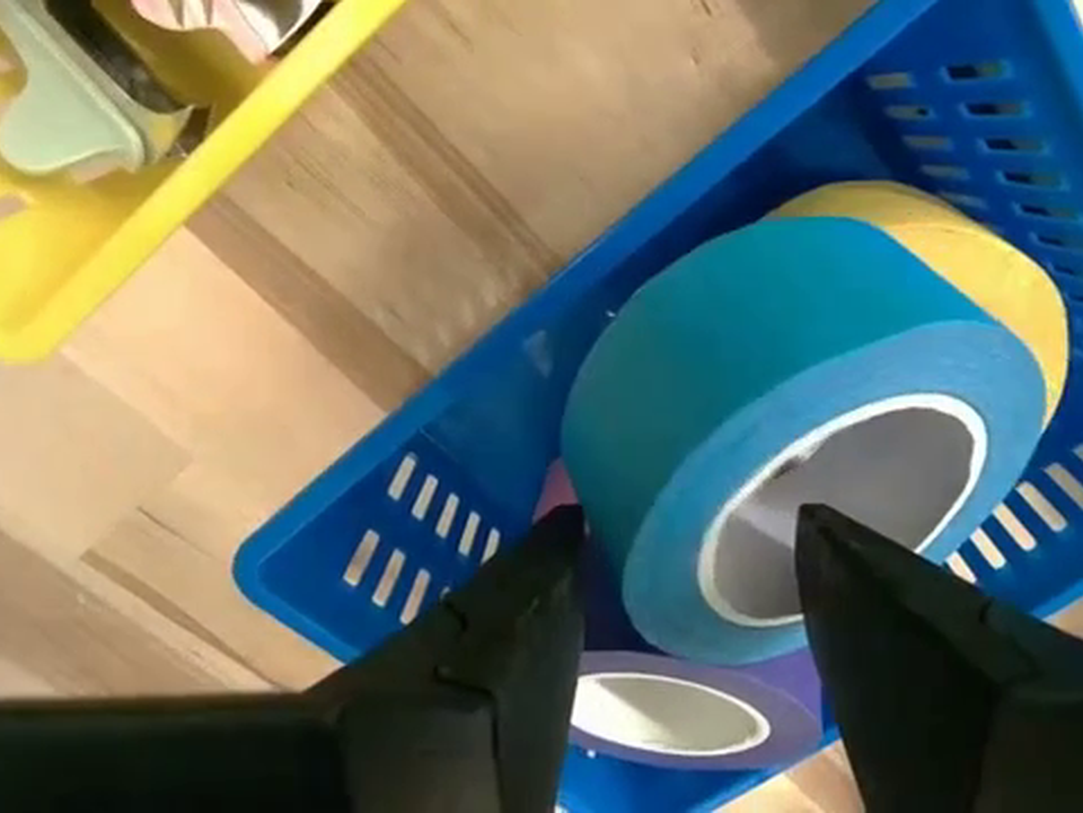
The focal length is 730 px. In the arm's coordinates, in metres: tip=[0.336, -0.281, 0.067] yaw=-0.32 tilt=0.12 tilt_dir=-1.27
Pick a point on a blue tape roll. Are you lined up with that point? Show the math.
Blue tape roll: pixel (799, 430)
Going straight down, the gripper lands at: (702, 530)
Error right in the image ≈ 0.010 m
Error up in the image ≈ 0.022 m
Image right, in the arm's axes = (cos(yaw), sin(yaw)) = (cos(-0.32), sin(-0.32)) = (0.949, -0.315)
Image up, in the arm's axes = (-sin(yaw), cos(yaw)) = (0.315, 0.949)
Move = error right × image right + error up × image up = 0.010 × (0.949, -0.315) + 0.022 × (0.315, 0.949) = (0.016, 0.018) m
Goal = tip + move = (0.336, -0.281) + (0.016, 0.018) = (0.352, -0.263) m
Length of the move = √(0.016² + 0.018²) = 0.024 m
Lined up (within 0.02 m)? 0.024 ≥ 0.02, so no
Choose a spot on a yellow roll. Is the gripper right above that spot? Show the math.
Yellow roll: pixel (980, 272)
Going straight down, the gripper lands at: (702, 530)
Error right in the image ≈ 0.047 m
Error up in the image ≈ 0.032 m
Image right, in the arm's axes = (cos(yaw), sin(yaw)) = (cos(-0.32), sin(-0.32)) = (0.949, -0.315)
Image up, in the arm's axes = (-sin(yaw), cos(yaw)) = (0.315, 0.949)
Move = error right × image right + error up × image up = 0.047 × (0.949, -0.315) + 0.032 × (0.315, 0.949) = (0.055, 0.016) m
Goal = tip + move = (0.336, -0.281) + (0.055, 0.016) = (0.391, -0.265) m
Length of the move = √(0.055² + 0.016²) = 0.057 m
Lined up (within 0.02 m)? 0.057 ≥ 0.02, so no
